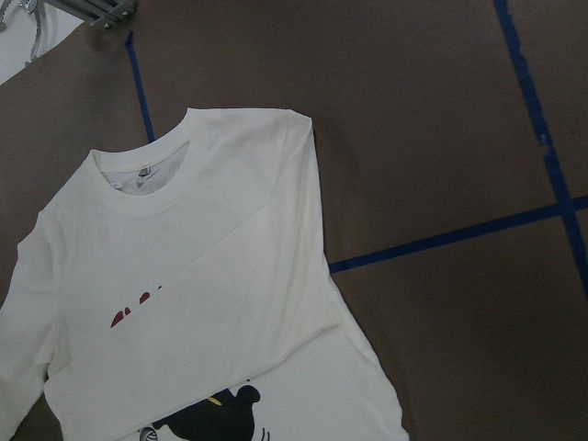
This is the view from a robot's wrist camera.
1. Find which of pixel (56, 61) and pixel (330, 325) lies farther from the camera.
pixel (56, 61)
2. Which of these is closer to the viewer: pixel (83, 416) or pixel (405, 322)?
pixel (405, 322)
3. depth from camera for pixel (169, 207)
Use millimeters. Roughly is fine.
520 mm
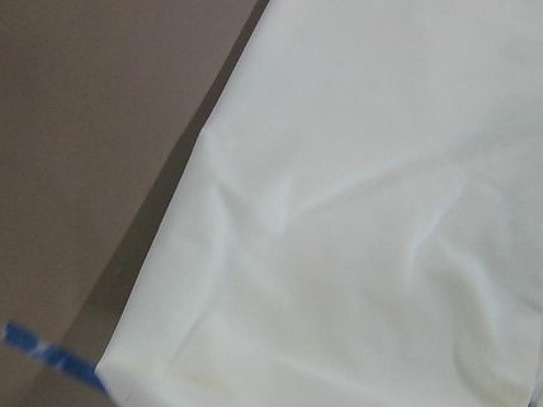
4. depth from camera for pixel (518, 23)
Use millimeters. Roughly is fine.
412 mm
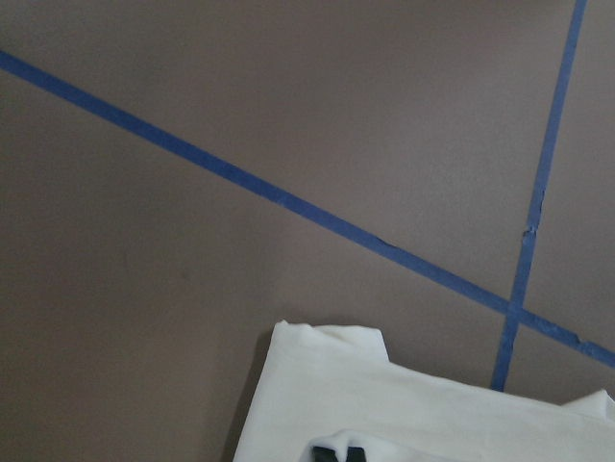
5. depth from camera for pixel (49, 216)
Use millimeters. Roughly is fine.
240 mm
